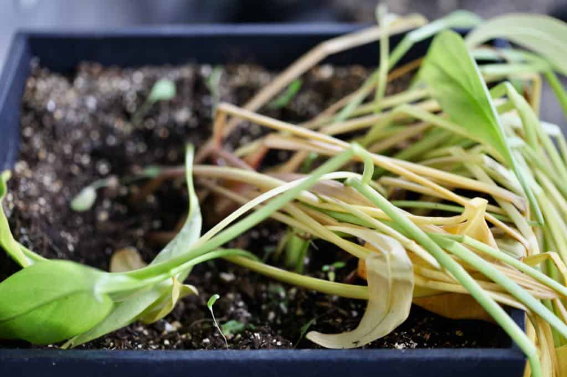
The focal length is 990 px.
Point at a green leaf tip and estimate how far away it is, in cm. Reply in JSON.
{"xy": [469, 100], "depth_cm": 40.0}
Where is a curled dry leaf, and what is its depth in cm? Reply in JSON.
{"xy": [380, 292], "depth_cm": 36.0}
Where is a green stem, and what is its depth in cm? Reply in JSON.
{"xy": [246, 220], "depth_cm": 32.5}
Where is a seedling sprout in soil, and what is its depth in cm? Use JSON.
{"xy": [214, 319], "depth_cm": 37.0}
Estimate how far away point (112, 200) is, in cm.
49.4
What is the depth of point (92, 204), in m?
0.486
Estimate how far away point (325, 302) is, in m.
0.416
